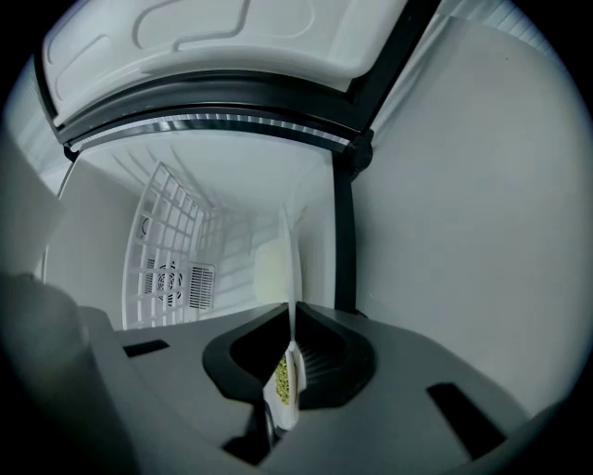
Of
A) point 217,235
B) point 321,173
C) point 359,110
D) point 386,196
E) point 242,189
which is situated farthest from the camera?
point 217,235

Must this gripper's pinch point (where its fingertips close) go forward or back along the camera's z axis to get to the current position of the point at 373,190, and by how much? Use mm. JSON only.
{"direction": "forward", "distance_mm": 30}

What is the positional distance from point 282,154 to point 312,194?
0.188 ft

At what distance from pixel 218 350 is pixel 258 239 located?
267 mm

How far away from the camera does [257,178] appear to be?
0.184 m

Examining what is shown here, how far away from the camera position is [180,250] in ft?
0.696

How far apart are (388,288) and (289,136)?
0.174 meters

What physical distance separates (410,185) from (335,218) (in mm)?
71

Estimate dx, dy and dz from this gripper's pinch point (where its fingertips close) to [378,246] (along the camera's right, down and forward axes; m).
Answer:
(0.087, -0.042, 0.018)

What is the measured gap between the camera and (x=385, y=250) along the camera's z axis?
0.115 metres

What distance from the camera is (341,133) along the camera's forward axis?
114 millimetres

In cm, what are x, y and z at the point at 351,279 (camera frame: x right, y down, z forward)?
(4.7, 3.8, 11.2)

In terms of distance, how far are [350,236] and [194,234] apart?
0.300m

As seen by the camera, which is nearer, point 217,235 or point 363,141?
point 363,141

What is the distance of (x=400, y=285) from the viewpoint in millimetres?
95

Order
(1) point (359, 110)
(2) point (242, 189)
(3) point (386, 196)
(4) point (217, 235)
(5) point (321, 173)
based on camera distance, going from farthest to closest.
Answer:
(4) point (217, 235)
(2) point (242, 189)
(5) point (321, 173)
(3) point (386, 196)
(1) point (359, 110)

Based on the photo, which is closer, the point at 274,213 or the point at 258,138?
the point at 258,138

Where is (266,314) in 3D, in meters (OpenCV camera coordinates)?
(-0.020, 0.053, 0.084)

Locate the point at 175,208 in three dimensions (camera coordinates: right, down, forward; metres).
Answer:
(-0.200, -0.044, 0.187)

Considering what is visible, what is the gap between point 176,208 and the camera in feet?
0.624

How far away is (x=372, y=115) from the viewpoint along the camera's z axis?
91 millimetres

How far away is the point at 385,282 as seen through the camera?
109 mm

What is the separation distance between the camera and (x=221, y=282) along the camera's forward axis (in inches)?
10.54

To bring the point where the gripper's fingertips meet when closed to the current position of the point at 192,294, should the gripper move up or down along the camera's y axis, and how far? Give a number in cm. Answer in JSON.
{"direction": "down", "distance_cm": 7.5}

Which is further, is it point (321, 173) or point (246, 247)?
point (246, 247)

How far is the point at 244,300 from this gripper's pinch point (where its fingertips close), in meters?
0.210

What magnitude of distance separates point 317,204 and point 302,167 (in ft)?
0.177
